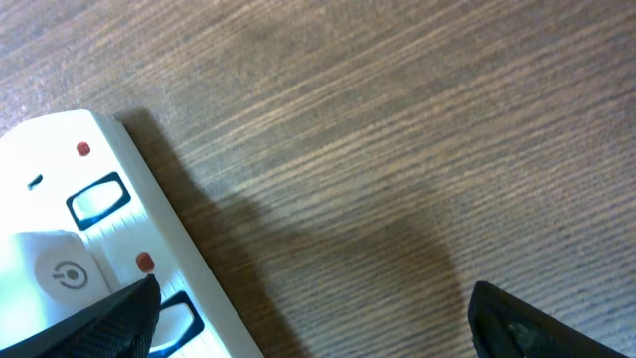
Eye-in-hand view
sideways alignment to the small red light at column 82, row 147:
9.2cm left.
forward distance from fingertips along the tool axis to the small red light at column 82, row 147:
4.8cm.
